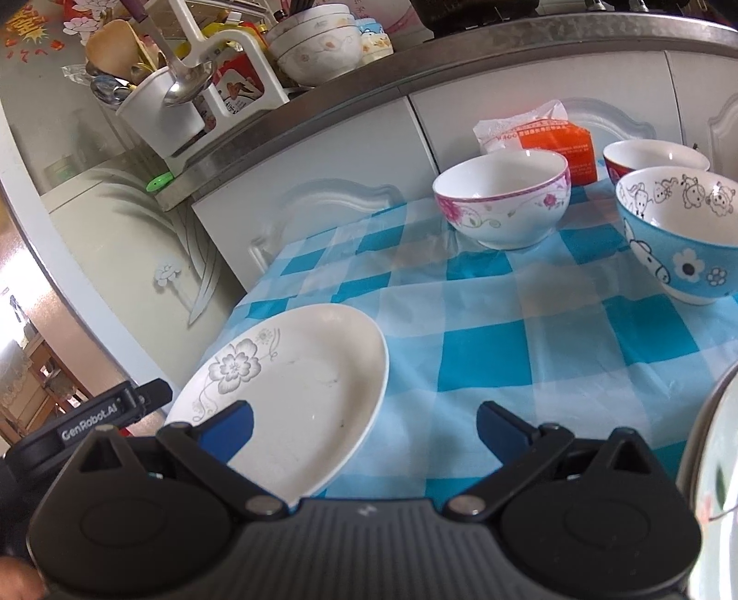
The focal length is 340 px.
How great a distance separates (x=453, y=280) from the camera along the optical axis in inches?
9.94

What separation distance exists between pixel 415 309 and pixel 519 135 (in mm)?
226

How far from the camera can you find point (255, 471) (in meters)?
0.192

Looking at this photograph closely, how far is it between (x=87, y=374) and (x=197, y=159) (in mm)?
413

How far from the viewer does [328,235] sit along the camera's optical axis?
0.475 m

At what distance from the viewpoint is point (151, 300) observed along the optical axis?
510 mm

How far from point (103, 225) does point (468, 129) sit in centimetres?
56.9

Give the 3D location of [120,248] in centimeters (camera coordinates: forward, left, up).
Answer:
(45.8, 41.1, 12.5)

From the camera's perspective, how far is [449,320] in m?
0.230

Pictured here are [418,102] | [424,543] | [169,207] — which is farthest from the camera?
[169,207]

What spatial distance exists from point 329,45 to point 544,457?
0.466 m

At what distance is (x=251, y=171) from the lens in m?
0.457

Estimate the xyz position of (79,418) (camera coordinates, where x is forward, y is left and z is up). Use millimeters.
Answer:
(123, 144, -48)

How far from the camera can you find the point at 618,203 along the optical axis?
15.3 cm

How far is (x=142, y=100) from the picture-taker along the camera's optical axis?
12.83 inches

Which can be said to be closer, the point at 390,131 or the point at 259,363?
the point at 259,363

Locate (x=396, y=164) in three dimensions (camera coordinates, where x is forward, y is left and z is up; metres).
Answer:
(0.422, -0.040, 0.210)

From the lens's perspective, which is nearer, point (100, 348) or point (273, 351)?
point (273, 351)

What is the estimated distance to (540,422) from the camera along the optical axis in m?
0.145

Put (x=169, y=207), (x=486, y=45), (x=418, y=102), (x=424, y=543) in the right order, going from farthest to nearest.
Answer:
(x=169, y=207), (x=418, y=102), (x=486, y=45), (x=424, y=543)

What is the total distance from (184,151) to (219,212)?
0.122 metres

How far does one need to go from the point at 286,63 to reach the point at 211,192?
238 mm

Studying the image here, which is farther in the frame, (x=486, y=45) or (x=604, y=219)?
(x=486, y=45)
